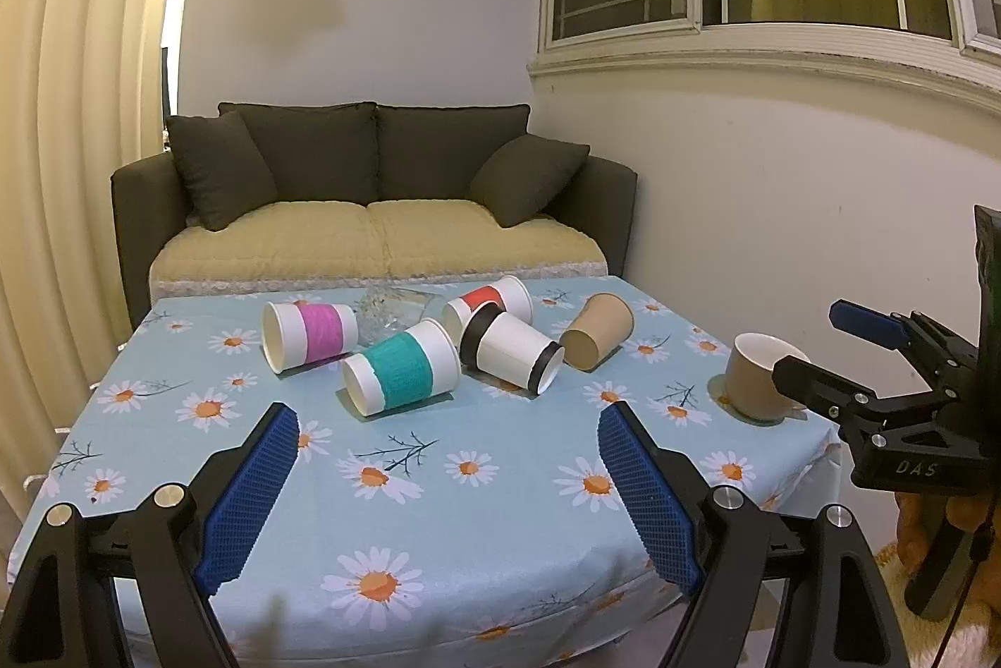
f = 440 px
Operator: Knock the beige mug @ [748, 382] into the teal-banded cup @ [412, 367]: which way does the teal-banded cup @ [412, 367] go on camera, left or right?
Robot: left
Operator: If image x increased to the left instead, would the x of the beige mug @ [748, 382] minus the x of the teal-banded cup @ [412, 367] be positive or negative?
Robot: negative
